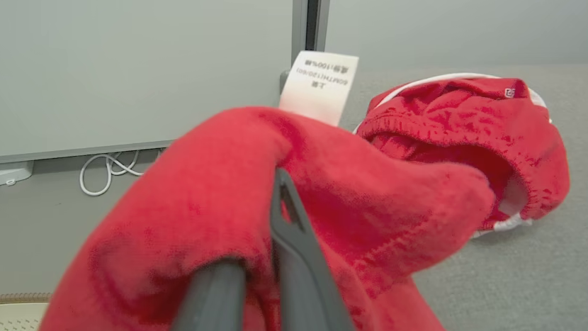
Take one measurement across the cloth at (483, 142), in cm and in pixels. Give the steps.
Actual size ~ 15.8 cm
Edge pixels: (409, 83), (559, 204)
Size in pixels = sqrt((559 - 409)**2 + (204 - 83)**2) = 193 px
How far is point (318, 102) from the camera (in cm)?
13.0
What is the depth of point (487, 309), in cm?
21.6
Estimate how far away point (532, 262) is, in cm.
23.6
